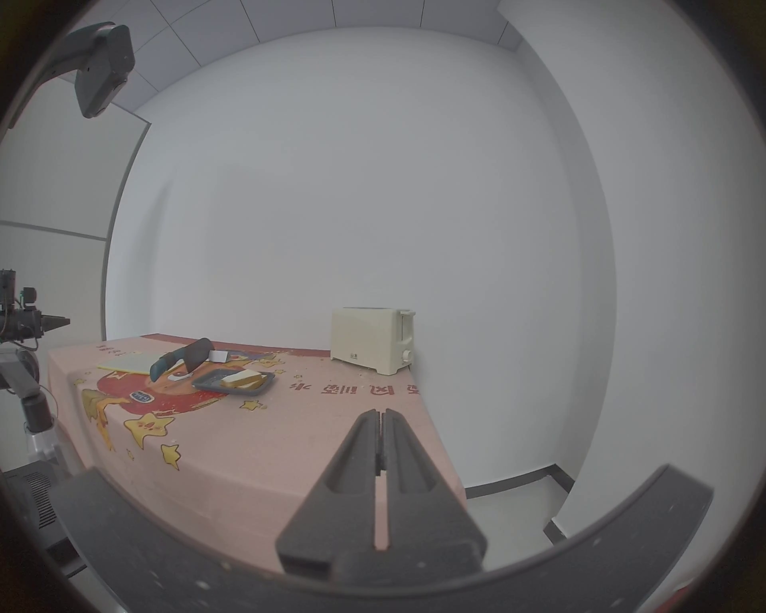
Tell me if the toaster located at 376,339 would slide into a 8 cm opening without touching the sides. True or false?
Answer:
false
